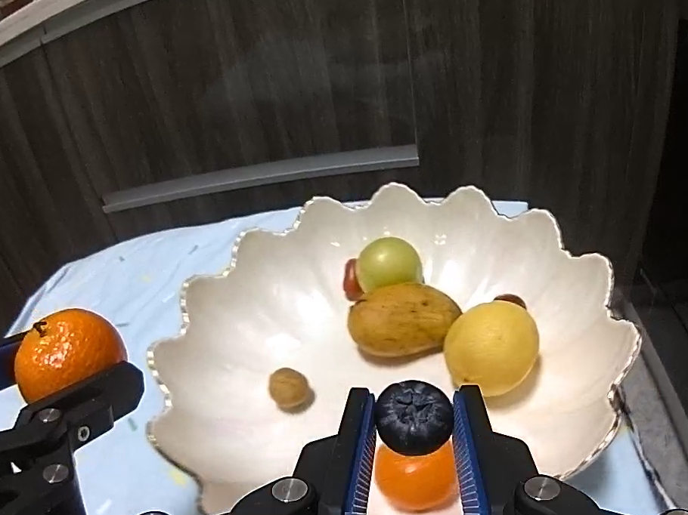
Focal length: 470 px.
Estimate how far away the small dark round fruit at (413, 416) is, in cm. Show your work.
Physical span ≈ 2.0 cm
Opposite edges: (413, 380), (413, 455)
Span in pixels = 455 − 380 = 75 px
Depth = focal length × physical span ÷ span in pixels = 470 × 2.0 ÷ 75 = 12.5 cm
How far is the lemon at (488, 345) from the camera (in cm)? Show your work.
Physical span ≈ 5.3 cm
Opposite edges: (448, 331), (535, 362)
Span in pixels = √((535 − 448)² + (362 − 331)²) = 92 px
Depth = focal length × physical span ÷ span in pixels = 470 × 5.3 ÷ 92 = 27.1 cm
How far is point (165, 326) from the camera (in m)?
0.368
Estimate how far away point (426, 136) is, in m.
0.697
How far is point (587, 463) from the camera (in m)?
0.179
